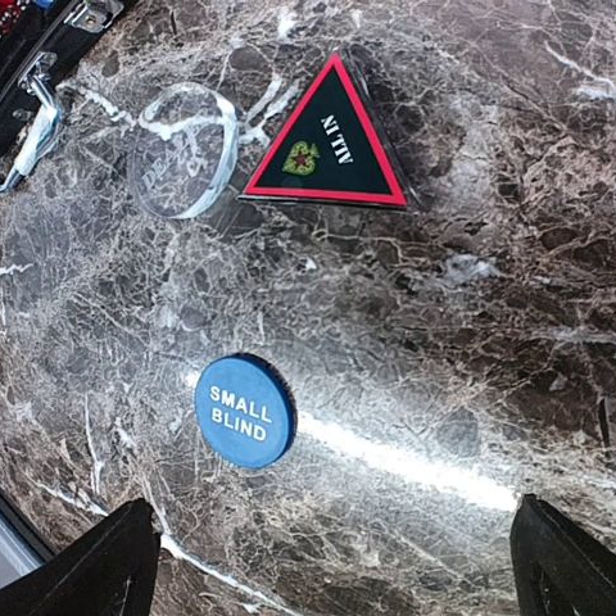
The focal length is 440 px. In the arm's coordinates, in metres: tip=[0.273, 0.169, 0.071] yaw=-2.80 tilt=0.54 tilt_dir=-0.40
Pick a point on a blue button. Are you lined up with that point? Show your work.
Blue button: at (247, 416)
Spot straight below the gripper: (405, 441)
Gap right in the picture ≈ -0.064 m
Gap up in the picture ≈ 0.002 m
Picture right, in the arm's axes = (cos(yaw), sin(yaw)) = (cos(-2.80), sin(-2.80)) = (-0.942, -0.335)
Picture up, in the arm's axes = (-sin(yaw), cos(yaw)) = (0.335, -0.942)
Move = gap right × picture right + gap up × picture up = -0.064 × (-0.942, -0.335) + 0.002 × (0.335, -0.942) = (0.061, 0.020) m
New position = tip + move = (0.273, 0.169) + (0.061, 0.020) = (0.334, 0.189) m
Distance to move = √(0.061² + 0.020²) = 0.064 m
Lined up (within 0.02 m)? 0.064 ≥ 0.02, so no
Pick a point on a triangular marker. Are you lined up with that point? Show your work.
Triangular marker: at (329, 154)
Spot straight below the gripper: (405, 441)
Gap right in the picture ≈ -0.023 m
Gap up in the picture ≈ 0.099 m
Picture right, in the arm's axes = (cos(yaw), sin(yaw)) = (cos(-2.80), sin(-2.80)) = (-0.942, -0.335)
Picture up, in the arm's axes = (-sin(yaw), cos(yaw)) = (0.335, -0.942)
Move = gap right × picture right + gap up × picture up = -0.023 × (-0.942, -0.335) + 0.099 × (0.335, -0.942) = (0.055, -0.086) m
New position = tip + move = (0.273, 0.169) + (0.055, -0.086) = (0.328, 0.083) m
Distance to move = √(0.055² + (-0.086)²) = 0.102 m
Lined up (within 0.02 m)? 0.102 ≥ 0.02, so no
